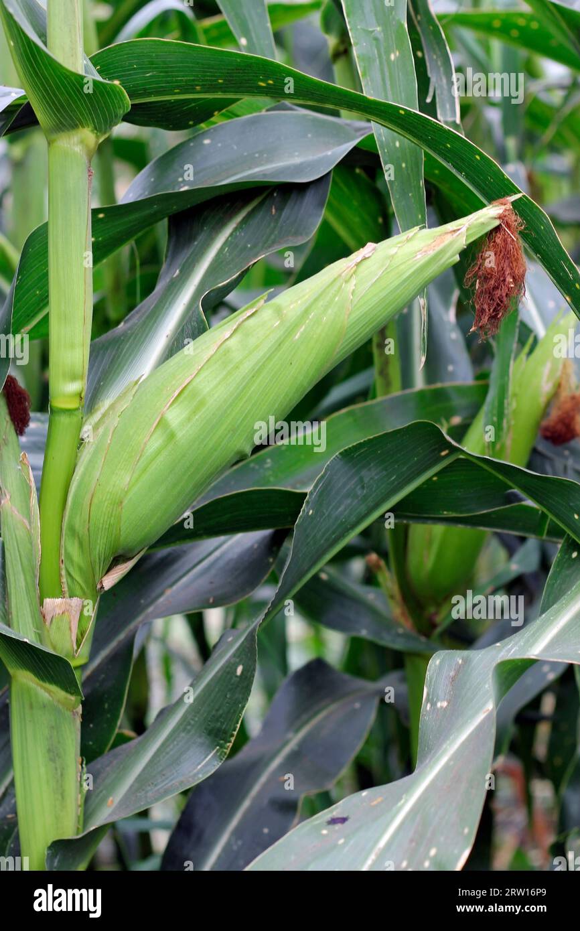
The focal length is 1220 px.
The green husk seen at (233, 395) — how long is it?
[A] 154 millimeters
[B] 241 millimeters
B
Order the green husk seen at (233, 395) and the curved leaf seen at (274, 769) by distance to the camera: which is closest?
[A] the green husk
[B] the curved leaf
A
